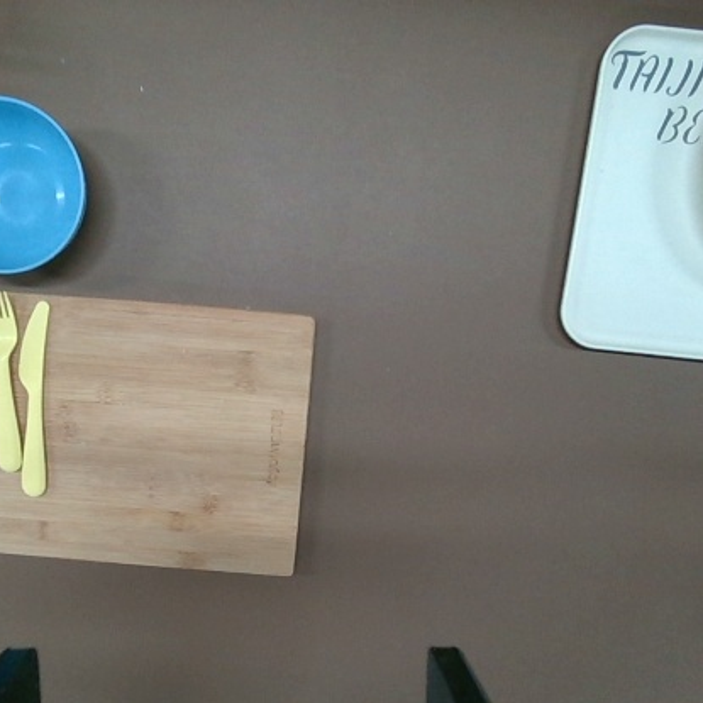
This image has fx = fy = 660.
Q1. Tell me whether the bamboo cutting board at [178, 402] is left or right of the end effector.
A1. left

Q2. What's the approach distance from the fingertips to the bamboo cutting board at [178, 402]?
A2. around 16.5 inches

